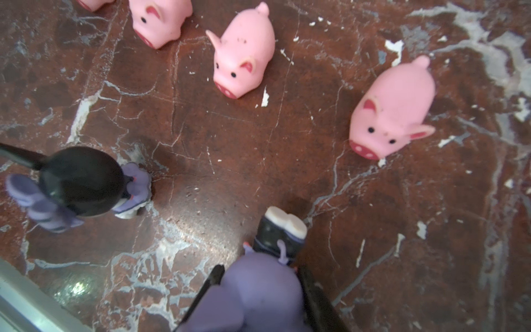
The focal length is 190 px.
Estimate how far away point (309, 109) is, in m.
0.122
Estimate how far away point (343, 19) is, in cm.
12.6
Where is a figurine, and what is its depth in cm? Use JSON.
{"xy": [85, 186], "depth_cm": 8.9}
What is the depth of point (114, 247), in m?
0.128
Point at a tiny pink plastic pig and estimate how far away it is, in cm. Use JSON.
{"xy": [390, 113], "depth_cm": 9.0}
